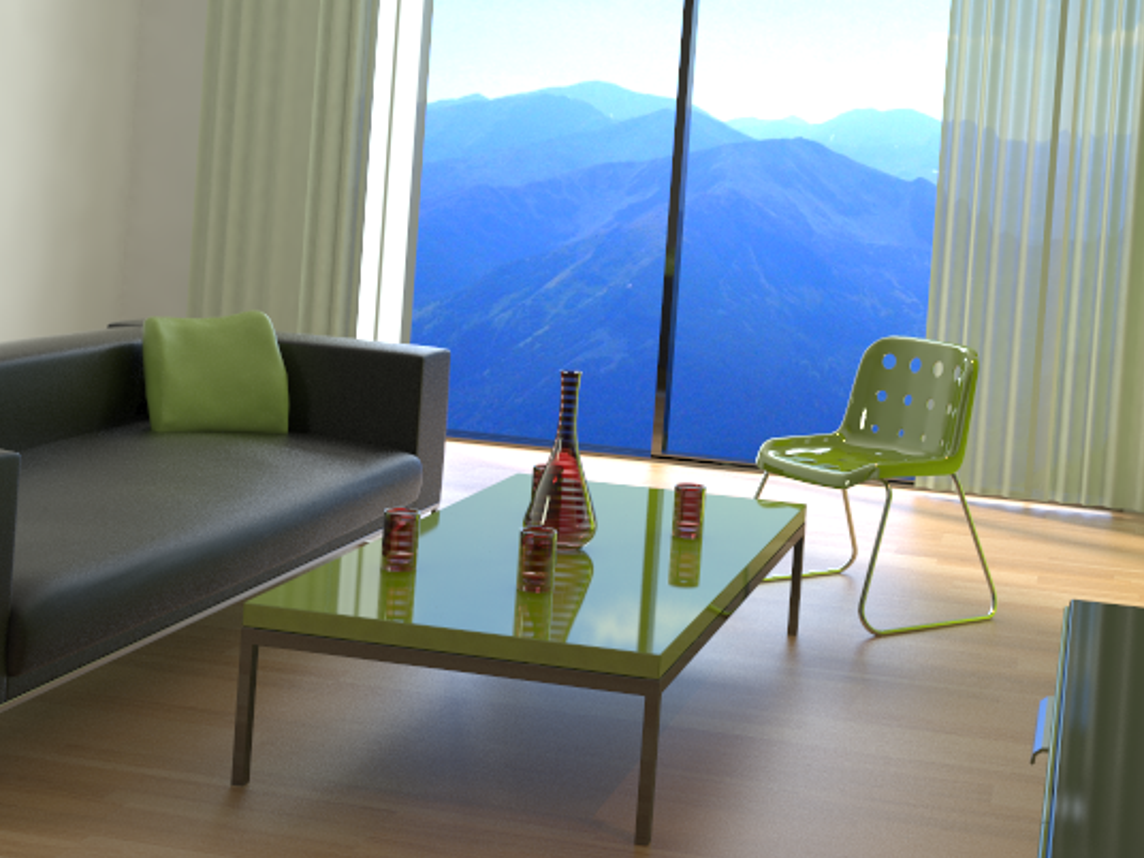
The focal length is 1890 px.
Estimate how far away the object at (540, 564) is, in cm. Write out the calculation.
Endpoints: (539, 526), (536, 594)
Real span ≈ 13.8 cm
Span in the image = √((539 - 536)² + (594 - 526)²) = 68 px
Distance = focal length × real span / span in the image = 1890 × 13.8 / 68 = 383.6 cm
